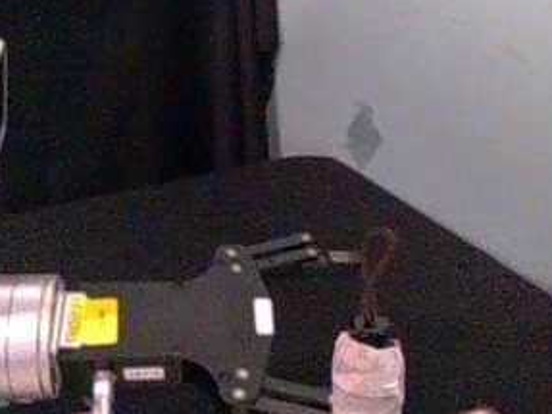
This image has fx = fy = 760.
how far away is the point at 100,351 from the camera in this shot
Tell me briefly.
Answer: 13.5 inches or so.
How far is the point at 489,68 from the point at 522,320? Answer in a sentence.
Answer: That's roughly 8.3 inches.
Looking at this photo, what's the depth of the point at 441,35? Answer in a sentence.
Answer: The camera is 26.5 inches from the point at 441,35.
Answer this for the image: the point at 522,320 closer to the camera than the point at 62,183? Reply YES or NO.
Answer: YES
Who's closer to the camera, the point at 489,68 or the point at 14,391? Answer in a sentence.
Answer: The point at 14,391 is closest.
